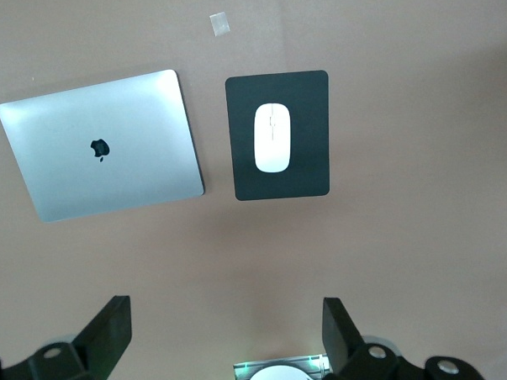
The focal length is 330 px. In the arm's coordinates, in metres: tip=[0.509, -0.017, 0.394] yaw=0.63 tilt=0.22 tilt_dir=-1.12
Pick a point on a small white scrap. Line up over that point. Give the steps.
Small white scrap: at (220, 24)
Spot straight below the gripper: (250, 147)
Gap right in the image ≈ -0.042 m
Gap up in the image ≈ 0.189 m
Image right, in the arm's axes = (cos(yaw), sin(yaw)) = (cos(0.63), sin(0.63)) = (0.808, 0.589)
Image up, in the arm's axes = (-sin(yaw), cos(yaw)) = (-0.589, 0.808)
Move = gap right * image right + gap up * image up = -0.042 * (0.808, 0.589) + 0.189 * (-0.589, 0.808) = (-0.145, 0.128) m
Goal = tip + move = (0.509, -0.017) + (-0.145, 0.128) = (0.364, 0.111) m
Distance to move = sqrt((-0.145)^2 + 0.128^2) = 0.193 m
Lined up before the move (within 0.02 m)? 0.193 >= 0.02, so no
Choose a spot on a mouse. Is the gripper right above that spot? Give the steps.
Mouse: at (272, 117)
Spot straight below the gripper: (250, 147)
Gap right in the image ≈ 0.037 m
Gap up in the image ≈ 0.050 m
Image right, in the arm's axes = (cos(yaw), sin(yaw)) = (cos(0.63), sin(0.63)) = (0.808, 0.589)
Image up, in the arm's axes = (-sin(yaw), cos(yaw)) = (-0.589, 0.808)
Move = gap right * image right + gap up * image up = 0.037 * (0.808, 0.589) + 0.050 * (-0.589, 0.808) = (0.000, 0.062) m
Goal = tip + move = (0.509, -0.017) + (0.000, 0.062) = (0.509, 0.045) m
Distance to move = sqrt(0.000^2 + 0.062^2) = 0.062 m
Lined up (within 0.02 m)? 0.062 >= 0.02, so no
